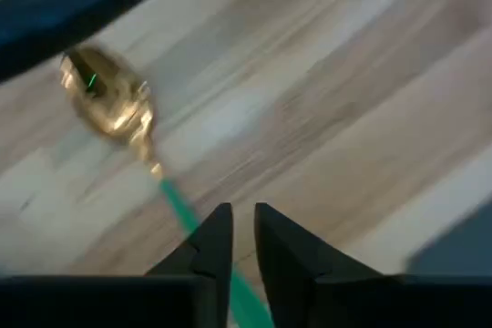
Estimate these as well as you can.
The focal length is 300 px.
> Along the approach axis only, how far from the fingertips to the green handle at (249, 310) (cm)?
1.1 centimeters
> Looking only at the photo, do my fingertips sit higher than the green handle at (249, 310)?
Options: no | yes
yes
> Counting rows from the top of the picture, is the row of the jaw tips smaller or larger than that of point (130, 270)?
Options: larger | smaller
smaller
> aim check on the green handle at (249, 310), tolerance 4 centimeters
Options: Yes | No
No
